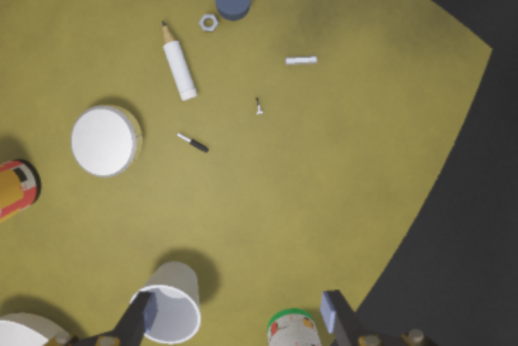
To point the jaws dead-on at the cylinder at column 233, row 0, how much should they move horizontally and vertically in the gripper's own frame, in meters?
Left 0.005 m; up 0.193 m
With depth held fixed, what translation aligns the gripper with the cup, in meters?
Left 0.085 m; down 0.184 m
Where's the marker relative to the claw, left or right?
Left
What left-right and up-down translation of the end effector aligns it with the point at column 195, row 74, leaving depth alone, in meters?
Left 0.051 m; up 0.114 m
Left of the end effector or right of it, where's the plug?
Left
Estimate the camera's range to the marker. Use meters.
~0.381 m
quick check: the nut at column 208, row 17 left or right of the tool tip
Left
